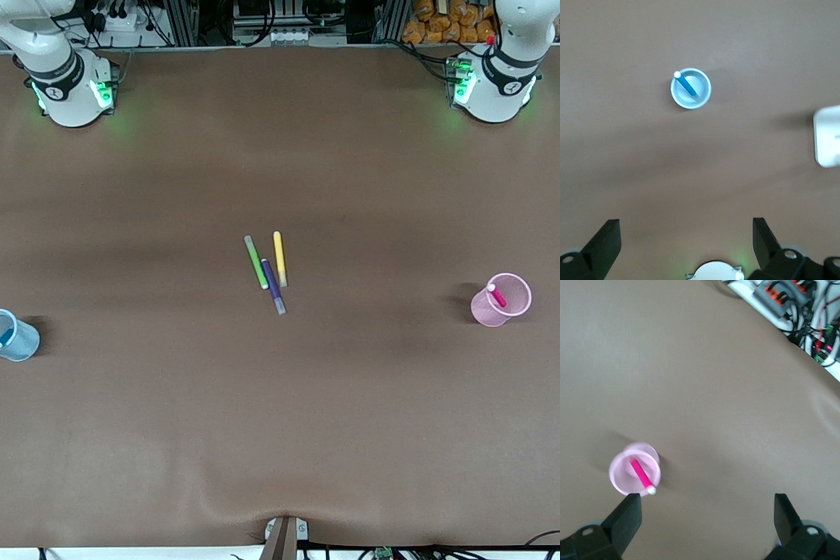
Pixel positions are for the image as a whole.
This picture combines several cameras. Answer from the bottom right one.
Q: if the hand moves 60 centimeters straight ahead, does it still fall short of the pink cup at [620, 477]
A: no
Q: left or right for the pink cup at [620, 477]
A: left
